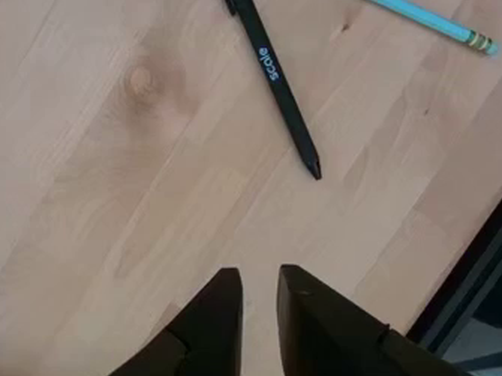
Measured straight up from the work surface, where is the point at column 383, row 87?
0.0 centimetres.
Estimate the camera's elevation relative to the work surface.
27.9 centimetres.
